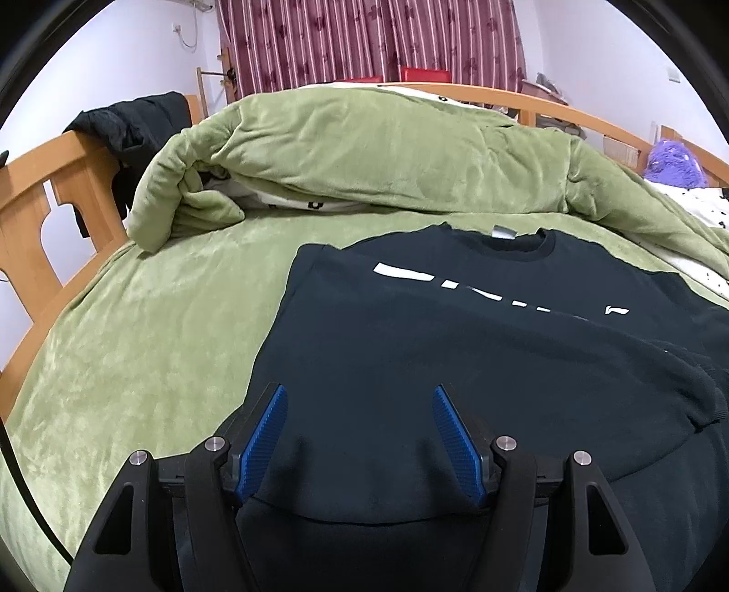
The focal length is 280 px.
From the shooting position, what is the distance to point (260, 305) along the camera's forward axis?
0.29m

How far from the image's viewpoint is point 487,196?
415mm

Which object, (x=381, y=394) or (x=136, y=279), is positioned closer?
(x=381, y=394)

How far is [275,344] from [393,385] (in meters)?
0.09

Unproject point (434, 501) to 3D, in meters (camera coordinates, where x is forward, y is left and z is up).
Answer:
(0.125, -0.040, -0.100)

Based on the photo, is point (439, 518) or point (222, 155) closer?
point (439, 518)

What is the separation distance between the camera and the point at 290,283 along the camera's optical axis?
26.6 centimetres

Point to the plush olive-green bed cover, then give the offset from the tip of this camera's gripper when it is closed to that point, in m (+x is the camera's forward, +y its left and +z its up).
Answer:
(136, 345), offset (0.132, 0.275, -0.001)

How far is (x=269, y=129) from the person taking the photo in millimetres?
395

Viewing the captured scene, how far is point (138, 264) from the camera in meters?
0.44

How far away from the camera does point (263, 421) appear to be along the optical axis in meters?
0.09

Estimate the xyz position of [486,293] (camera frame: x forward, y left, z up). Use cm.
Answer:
(23.6, -11.5, 2.1)

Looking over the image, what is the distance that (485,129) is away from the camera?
0.47 m

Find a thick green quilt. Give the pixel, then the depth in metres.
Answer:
(364, 154), 0.420 metres

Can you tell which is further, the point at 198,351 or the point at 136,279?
the point at 136,279

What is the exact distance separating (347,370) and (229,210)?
45.3 cm

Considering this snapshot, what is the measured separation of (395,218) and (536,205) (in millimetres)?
262

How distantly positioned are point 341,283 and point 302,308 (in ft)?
0.15

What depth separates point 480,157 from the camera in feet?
1.41
